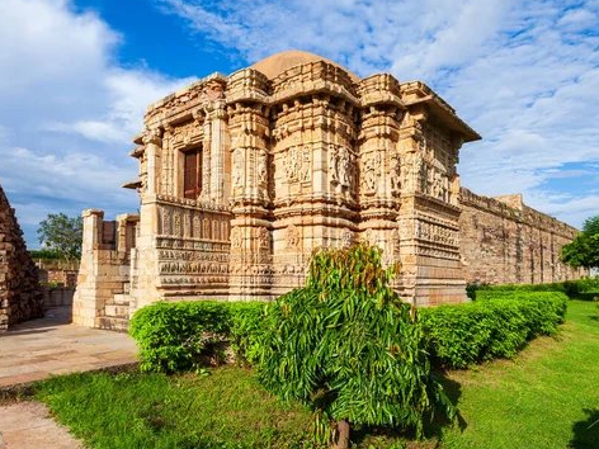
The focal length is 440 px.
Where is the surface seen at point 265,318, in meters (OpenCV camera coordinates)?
(-0.47, 1.29, 5.99)

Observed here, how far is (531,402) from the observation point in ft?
21.9

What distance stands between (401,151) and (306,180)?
103 inches

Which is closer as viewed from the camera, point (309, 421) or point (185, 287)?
point (309, 421)

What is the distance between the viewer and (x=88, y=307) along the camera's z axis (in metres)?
9.92

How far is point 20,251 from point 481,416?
453 inches

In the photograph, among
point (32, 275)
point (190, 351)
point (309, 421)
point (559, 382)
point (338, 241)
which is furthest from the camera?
point (32, 275)

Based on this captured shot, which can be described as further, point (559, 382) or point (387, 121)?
point (387, 121)

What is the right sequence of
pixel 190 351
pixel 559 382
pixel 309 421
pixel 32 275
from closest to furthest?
pixel 309 421 → pixel 190 351 → pixel 559 382 → pixel 32 275

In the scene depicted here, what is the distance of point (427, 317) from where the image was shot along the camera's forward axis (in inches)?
273

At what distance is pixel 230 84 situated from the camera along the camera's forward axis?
10221mm

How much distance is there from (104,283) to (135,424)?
21.7ft

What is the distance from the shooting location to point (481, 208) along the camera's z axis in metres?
25.8

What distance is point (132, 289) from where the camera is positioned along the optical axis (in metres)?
8.13

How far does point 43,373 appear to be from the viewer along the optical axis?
5.17 m

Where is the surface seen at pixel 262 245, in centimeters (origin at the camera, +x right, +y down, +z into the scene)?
(-84, 46, 968)

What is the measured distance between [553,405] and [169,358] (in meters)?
5.59

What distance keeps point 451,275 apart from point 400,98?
467cm

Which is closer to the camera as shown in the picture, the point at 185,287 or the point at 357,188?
the point at 185,287

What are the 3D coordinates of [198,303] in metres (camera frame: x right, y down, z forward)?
(-1.52, 1.19, 6.50)

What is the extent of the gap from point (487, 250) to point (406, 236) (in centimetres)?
1833

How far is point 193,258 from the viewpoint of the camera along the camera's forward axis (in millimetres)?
8523

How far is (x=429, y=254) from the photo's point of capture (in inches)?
415
